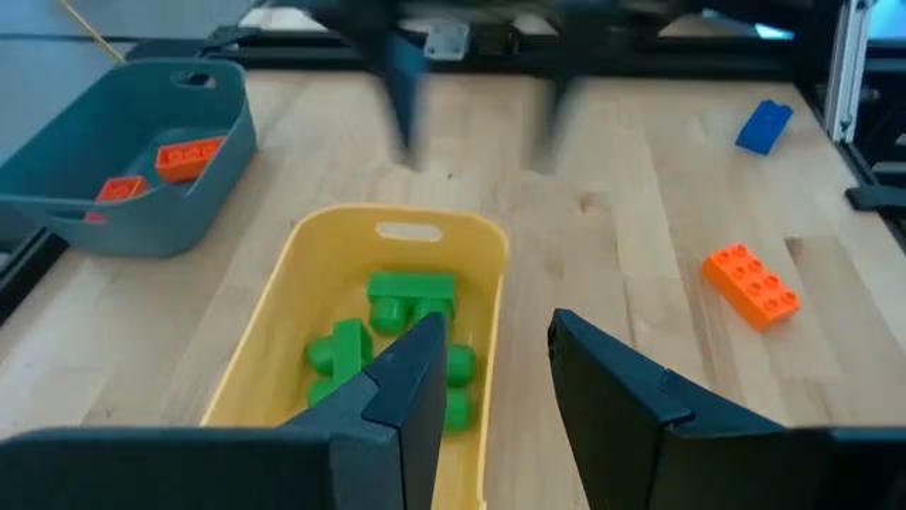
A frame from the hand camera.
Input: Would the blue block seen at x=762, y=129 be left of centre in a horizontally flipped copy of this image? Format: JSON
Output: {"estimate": "yes"}
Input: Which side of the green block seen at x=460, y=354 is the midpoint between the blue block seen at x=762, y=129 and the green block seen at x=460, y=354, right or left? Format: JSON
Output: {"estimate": "right"}
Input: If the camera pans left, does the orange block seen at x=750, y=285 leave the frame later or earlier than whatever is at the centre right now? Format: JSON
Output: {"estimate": "earlier"}
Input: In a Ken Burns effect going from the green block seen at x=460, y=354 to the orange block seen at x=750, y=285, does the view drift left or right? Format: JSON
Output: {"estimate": "right"}
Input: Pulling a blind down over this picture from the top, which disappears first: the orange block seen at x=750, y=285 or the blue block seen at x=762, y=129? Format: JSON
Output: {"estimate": "the blue block"}
